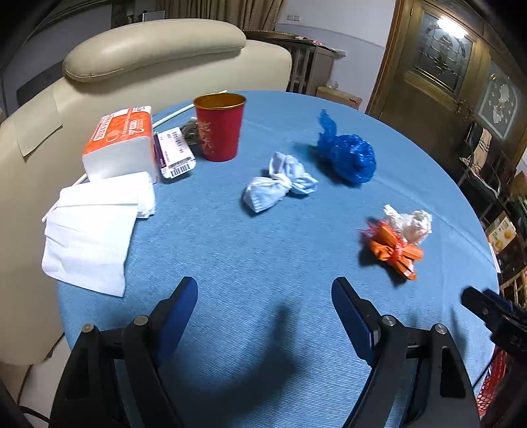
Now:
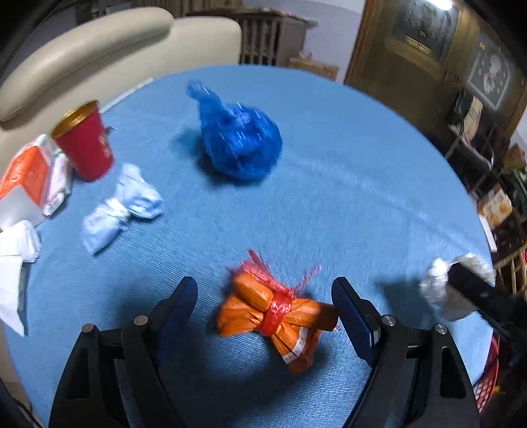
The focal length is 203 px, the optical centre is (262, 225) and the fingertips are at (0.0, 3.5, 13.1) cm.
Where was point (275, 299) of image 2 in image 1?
[398, 239]
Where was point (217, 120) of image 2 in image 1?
[342, 141]
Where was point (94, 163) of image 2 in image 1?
[228, 147]
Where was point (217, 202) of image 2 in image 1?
[341, 193]
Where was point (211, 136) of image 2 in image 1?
[341, 150]
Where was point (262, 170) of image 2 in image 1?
[365, 178]
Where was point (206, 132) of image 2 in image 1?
[335, 147]
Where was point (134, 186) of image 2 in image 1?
[299, 167]
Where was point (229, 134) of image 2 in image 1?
[354, 151]
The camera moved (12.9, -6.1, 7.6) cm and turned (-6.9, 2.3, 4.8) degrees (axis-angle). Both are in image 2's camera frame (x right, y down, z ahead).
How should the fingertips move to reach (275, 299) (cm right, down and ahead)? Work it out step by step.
In image 1: (398, 239)
Lens distortion: too large to triangulate
Depth by eye ~ 10.9 cm
Right of the camera ~ 0.7 cm
Down from the camera ~ 4.2 cm
Offset = (right, down, depth) - fingertips = (0.7, 4.2, 10.9) - (0.0, 3.5, 13.1) = (0.7, 0.7, -2.2) cm
Between the fingers? yes
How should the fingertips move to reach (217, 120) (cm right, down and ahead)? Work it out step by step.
In image 1: (342, 141)
Lens distortion: too large to triangulate
Depth by eye ~ 14.9 cm
Right of the camera ~ -3.7 cm
Down from the camera ~ -8.8 cm
Offset = (right, down, depth) - fingertips = (-3.7, -8.8, 14.9) - (0.0, 3.5, 13.1) = (-3.7, -12.3, 1.8) cm
Between the fingers? no
